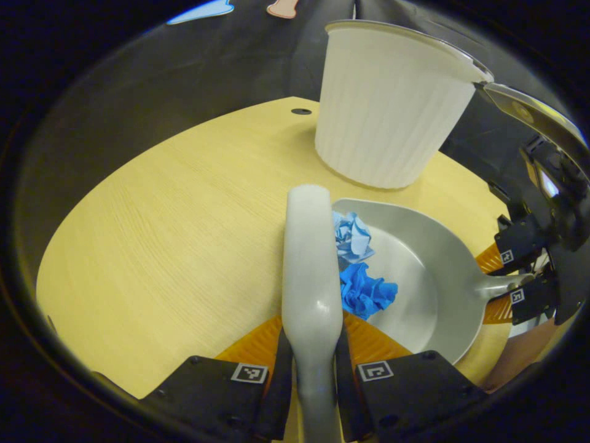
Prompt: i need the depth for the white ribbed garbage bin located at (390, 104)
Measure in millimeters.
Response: 174 mm.

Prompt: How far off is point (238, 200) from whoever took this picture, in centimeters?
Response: 26.1 cm.

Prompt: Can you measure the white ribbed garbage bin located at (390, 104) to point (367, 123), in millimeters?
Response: 46 mm.

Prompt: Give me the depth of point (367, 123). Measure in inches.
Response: 8.4 in.

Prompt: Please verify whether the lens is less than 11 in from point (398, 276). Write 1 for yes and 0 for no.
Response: 1

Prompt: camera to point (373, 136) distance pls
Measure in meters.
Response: 0.225 m.

